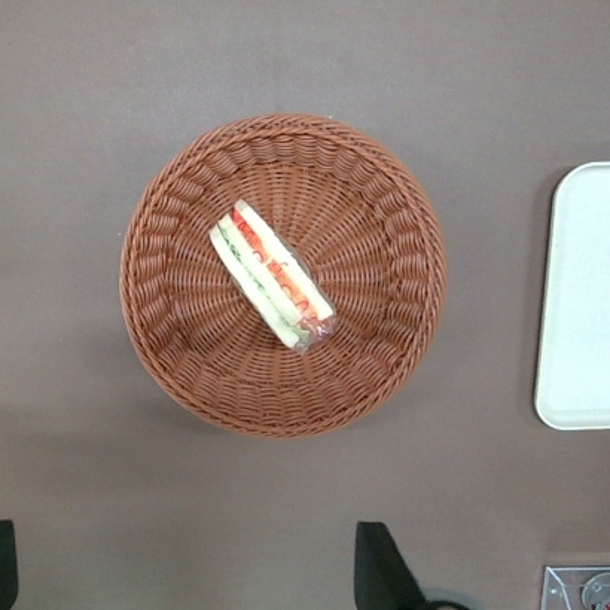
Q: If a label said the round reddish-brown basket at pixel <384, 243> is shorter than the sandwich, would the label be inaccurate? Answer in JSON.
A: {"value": "yes"}
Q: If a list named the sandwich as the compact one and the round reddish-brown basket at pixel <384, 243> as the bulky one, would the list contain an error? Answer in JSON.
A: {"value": "no"}
